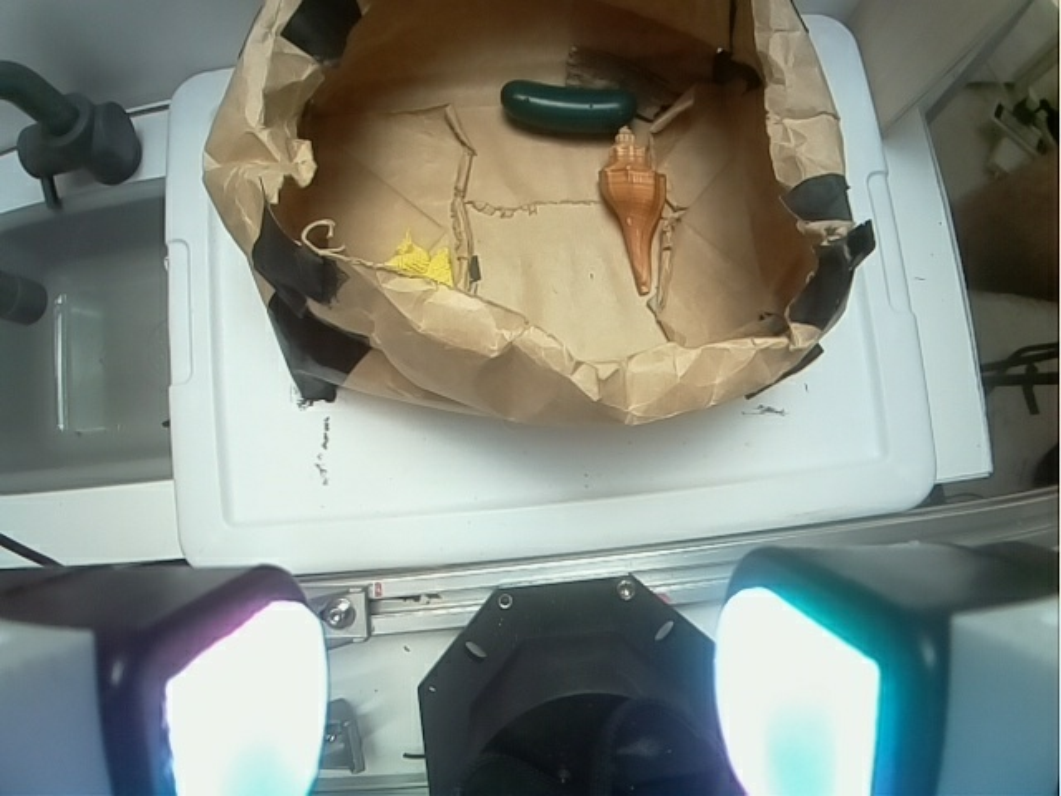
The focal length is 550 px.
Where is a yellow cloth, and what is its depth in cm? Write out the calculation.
Pixel: (436, 264)
Edges: (396, 249), (451, 272)
Apparent size = √((451 - 396)² + (272 - 249)²) = 60 px
Real size ≈ 3.3 cm
Distance from the camera = focal length × real size / apparent size = 550 × 3.3 / 60 = 30.2 cm
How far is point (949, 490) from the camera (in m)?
0.282
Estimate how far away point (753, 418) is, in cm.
28.6
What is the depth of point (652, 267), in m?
0.294
